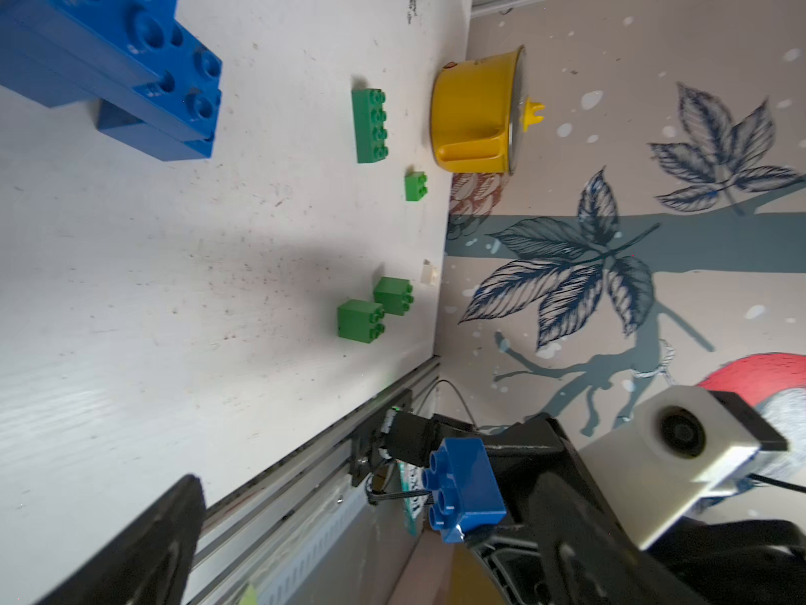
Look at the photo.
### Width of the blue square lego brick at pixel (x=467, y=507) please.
0.028 m.

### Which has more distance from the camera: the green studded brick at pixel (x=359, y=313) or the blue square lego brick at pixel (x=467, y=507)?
The green studded brick.

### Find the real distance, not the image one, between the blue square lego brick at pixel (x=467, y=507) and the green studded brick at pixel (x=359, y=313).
0.222 m.

